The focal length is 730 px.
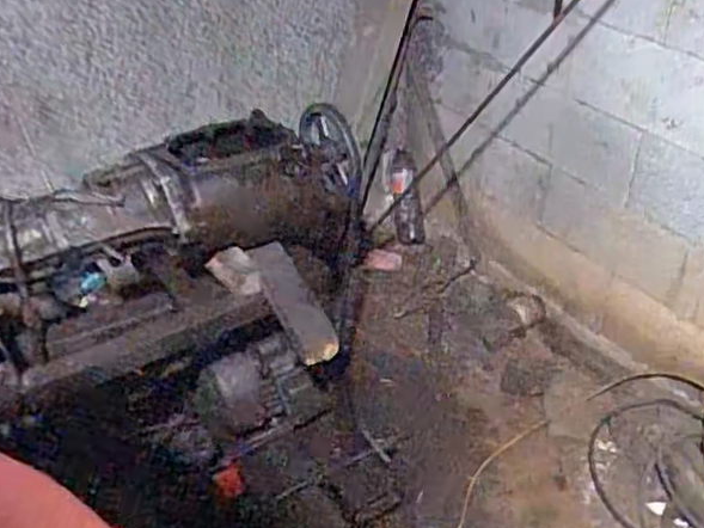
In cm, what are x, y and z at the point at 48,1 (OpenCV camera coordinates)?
(-64.9, -58.2, 176.3)

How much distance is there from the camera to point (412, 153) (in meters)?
2.221

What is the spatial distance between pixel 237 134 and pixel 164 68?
777 mm

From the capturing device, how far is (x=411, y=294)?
7.081 ft

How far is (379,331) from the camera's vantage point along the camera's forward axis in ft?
6.594

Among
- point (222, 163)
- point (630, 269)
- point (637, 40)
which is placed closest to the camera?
point (222, 163)

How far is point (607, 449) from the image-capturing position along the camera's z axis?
1.669 metres

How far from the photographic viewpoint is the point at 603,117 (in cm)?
163.5

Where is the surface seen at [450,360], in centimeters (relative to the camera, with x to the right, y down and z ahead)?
(27.3, 25.9, 195.3)

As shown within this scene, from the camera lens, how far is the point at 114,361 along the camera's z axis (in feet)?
4.200

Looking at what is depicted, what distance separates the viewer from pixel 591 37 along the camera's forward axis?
1518 millimetres

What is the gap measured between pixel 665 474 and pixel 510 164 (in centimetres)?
89.7

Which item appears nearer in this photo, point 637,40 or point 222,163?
point 222,163

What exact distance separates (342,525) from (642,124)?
1.059 m

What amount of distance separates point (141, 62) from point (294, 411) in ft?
3.226

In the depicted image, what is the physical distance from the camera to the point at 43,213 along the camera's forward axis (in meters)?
1.136

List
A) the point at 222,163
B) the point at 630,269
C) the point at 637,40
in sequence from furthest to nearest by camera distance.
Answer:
the point at 630,269
the point at 637,40
the point at 222,163

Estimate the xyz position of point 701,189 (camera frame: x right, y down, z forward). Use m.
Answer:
(0.761, -0.163, 1.477)

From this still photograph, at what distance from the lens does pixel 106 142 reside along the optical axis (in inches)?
76.23

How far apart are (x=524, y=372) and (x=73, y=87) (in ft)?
4.271

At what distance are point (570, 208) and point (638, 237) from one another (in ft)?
0.764
